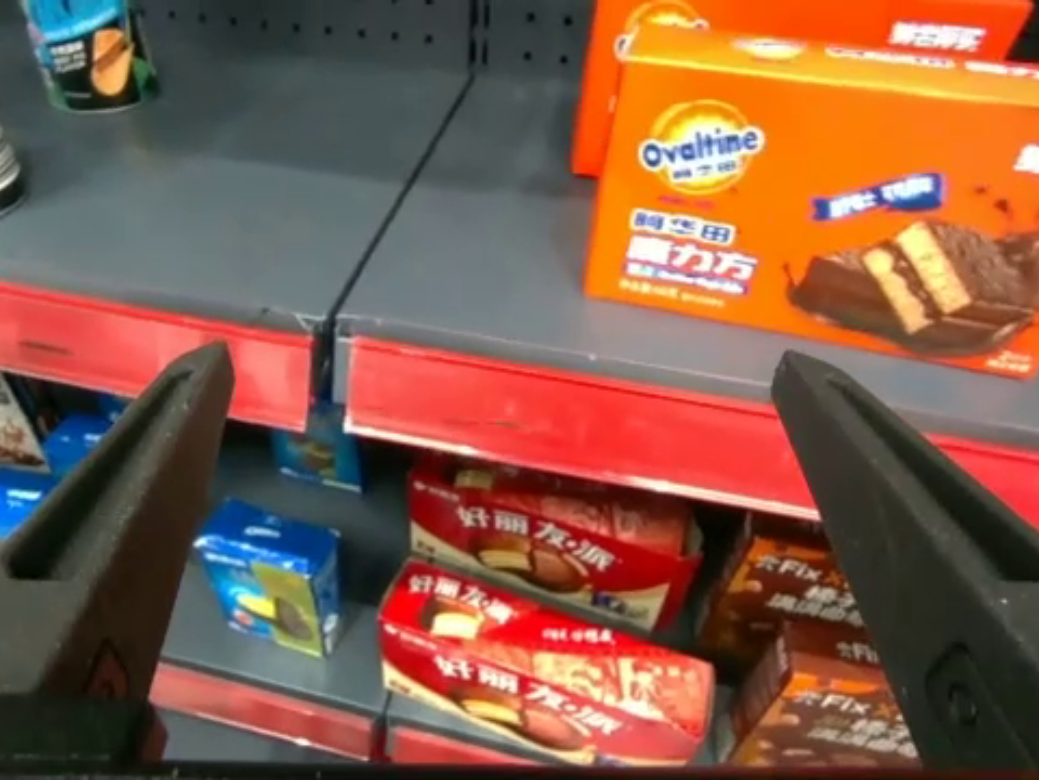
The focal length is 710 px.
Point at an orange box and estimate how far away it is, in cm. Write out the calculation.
Position in the image: (838, 178)
Endpoints: (855, 344), (898, 53)
Span in pixels = sqrt((898 - 855)^2 + (344 - 53)^2) = 294 px
True span: about 10.8 cm
Distance from the camera = focal length * true span / span in pixels = 710 * 10.8 / 294 = 26.1 cm
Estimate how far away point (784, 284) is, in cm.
28.0
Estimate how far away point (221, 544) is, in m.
0.574
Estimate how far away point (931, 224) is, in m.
0.247
